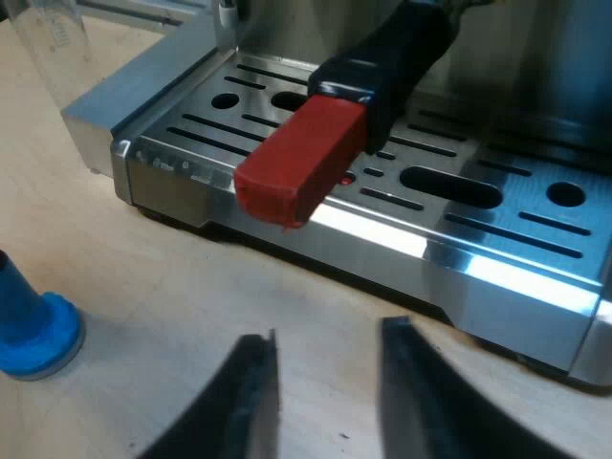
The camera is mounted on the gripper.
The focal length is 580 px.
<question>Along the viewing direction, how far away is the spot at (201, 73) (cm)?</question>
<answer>42.7 centimetres</answer>
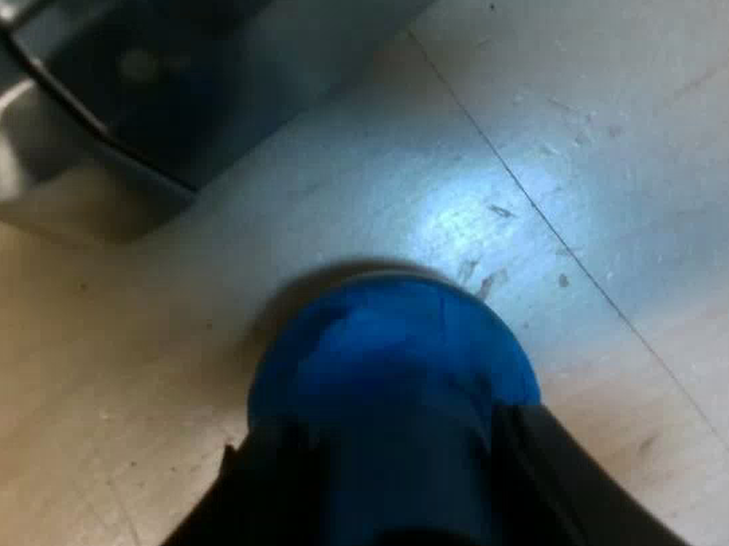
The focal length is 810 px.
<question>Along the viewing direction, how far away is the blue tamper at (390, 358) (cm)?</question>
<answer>11.9 centimetres</answer>
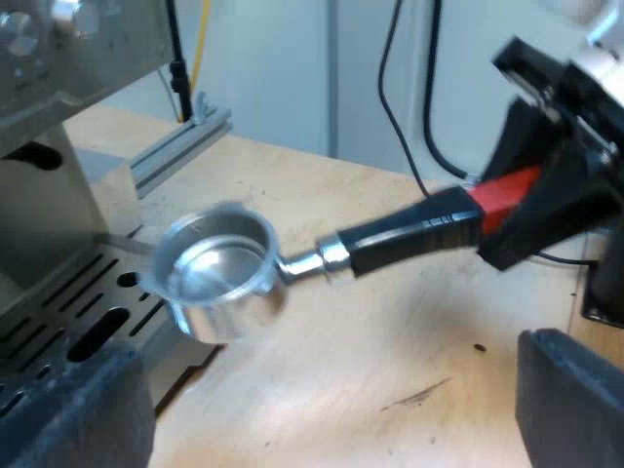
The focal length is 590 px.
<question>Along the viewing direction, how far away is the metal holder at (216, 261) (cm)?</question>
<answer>30.6 centimetres</answer>
